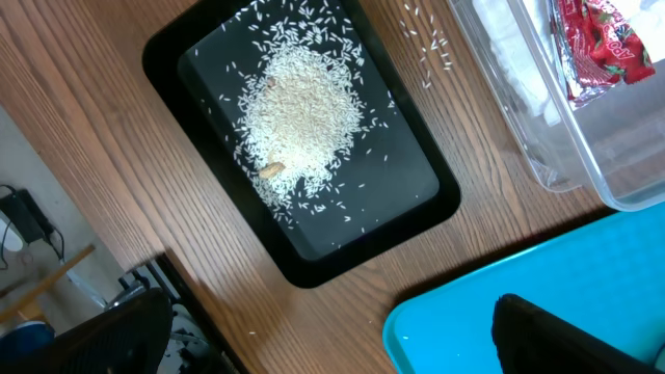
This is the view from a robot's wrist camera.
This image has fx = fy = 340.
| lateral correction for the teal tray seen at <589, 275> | right |
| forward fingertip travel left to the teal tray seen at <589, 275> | 0.20 meters |
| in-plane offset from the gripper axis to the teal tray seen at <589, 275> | right: 0.27 meters, then down: 0.16 meters |
